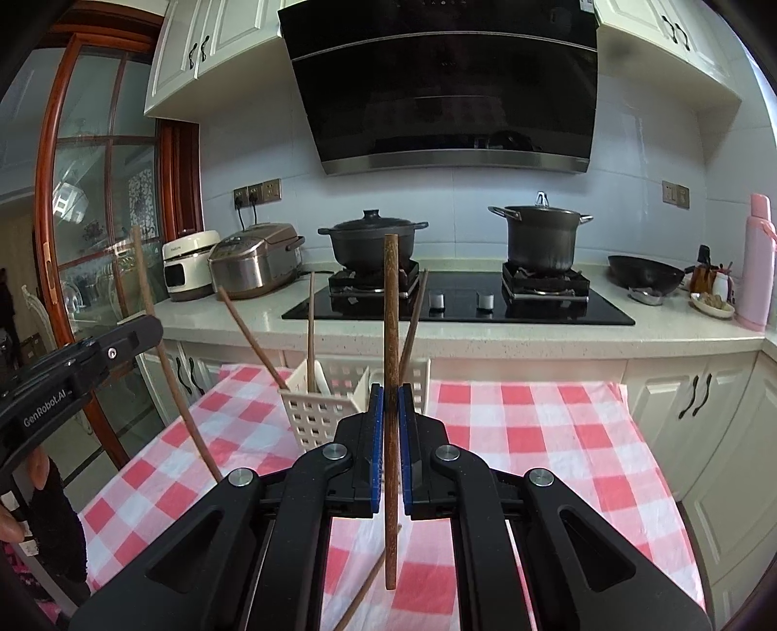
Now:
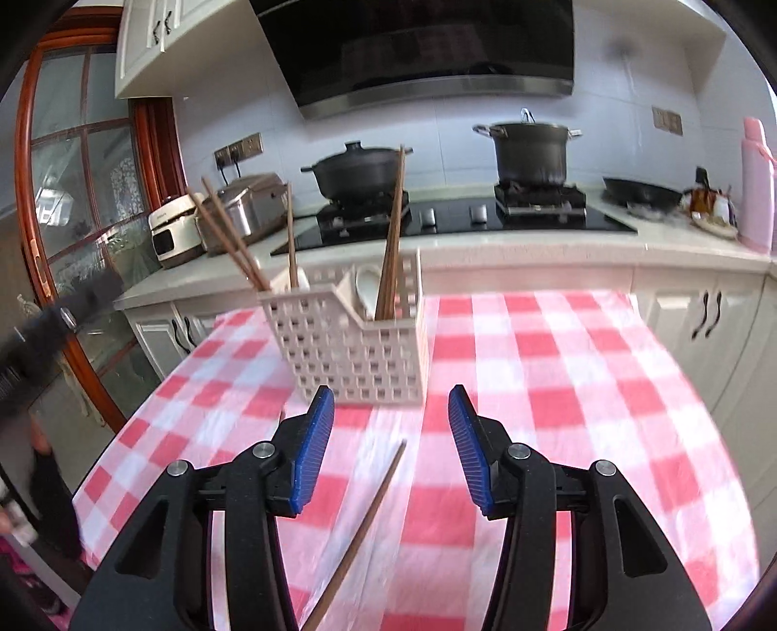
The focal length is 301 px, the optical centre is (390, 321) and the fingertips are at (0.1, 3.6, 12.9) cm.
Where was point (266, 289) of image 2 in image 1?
[288, 385]
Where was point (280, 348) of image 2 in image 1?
[292, 427]
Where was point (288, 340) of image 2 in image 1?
[303, 430]
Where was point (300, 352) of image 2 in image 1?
[313, 441]
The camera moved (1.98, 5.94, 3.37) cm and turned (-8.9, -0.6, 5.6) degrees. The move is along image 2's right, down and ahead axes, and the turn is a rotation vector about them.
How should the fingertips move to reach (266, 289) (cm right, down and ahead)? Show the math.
In image 1: (288, 385)
Lens distortion: too large to triangulate
Depth ≈ 26.4 cm
Right of the camera ≈ -11.6 cm
Down from the camera ≈ -3.0 cm
From the fingertips = (right, down, depth) − fingertips = (-11.6, -3.0, 26.4) − (0.1, 3.6, 12.9) = (-11.7, -6.6, 13.5) cm
Between the fingers? no
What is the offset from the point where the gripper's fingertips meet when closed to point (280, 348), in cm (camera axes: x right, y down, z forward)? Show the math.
In image 1: (292, 427)
Lens distortion: too large to triangulate
Depth ≈ 29.2 cm
Right of the camera ≈ -11.2 cm
Down from the camera ≈ 2.8 cm
From the fingertips = (right, down, depth) − fingertips = (-11.2, 2.8, 29.2) − (0.1, 3.6, 12.9) = (-11.3, -0.8, 16.3) cm
Between the fingers? no
